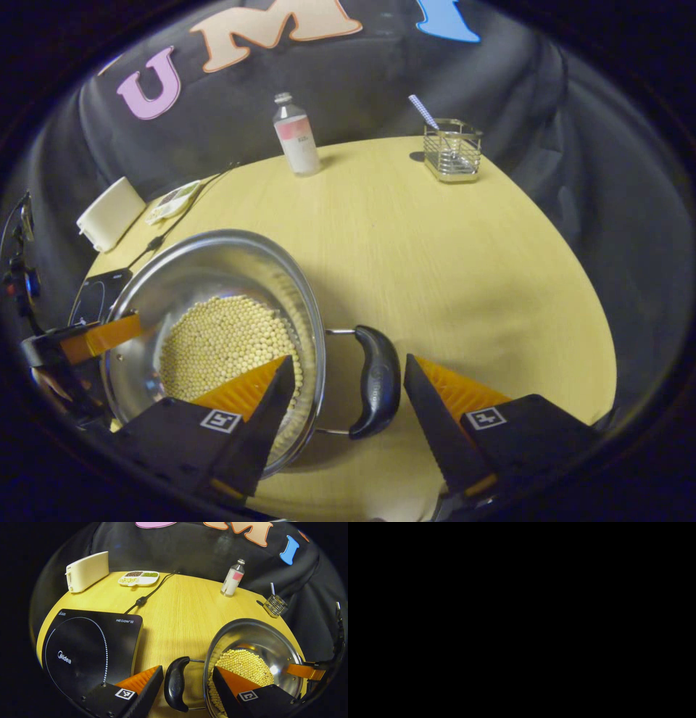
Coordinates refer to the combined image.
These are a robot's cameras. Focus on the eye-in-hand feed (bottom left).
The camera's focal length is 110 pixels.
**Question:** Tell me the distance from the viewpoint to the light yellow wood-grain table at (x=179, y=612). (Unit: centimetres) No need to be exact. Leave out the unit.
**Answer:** 29

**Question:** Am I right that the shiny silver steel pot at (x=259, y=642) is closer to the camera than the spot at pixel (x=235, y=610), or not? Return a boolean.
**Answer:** True

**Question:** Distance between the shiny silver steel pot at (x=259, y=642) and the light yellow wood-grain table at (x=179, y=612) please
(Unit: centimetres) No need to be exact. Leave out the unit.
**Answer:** 23

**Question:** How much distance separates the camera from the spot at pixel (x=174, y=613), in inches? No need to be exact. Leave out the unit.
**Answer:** 11

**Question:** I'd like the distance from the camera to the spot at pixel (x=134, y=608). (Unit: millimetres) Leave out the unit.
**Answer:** 285

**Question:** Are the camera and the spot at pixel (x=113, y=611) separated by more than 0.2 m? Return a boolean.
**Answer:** True

